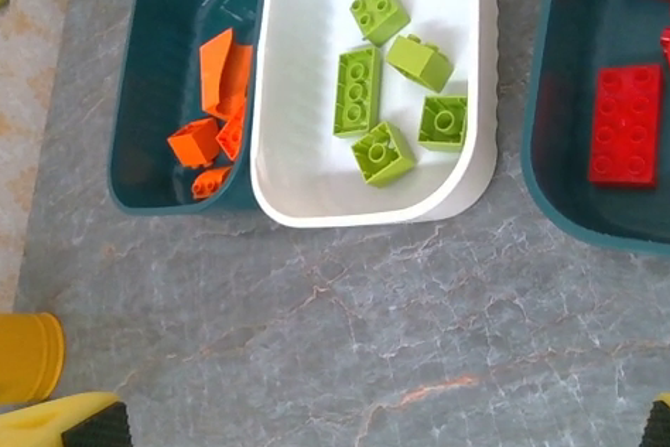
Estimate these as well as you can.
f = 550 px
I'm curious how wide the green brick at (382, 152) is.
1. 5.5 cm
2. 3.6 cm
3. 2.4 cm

2.

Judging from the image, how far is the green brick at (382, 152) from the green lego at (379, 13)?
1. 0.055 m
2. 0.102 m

2.

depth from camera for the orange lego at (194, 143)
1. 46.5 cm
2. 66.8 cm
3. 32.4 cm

1.

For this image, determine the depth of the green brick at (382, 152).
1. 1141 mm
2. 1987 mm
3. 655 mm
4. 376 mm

4.

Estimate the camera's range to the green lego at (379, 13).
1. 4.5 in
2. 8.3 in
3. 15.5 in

3.

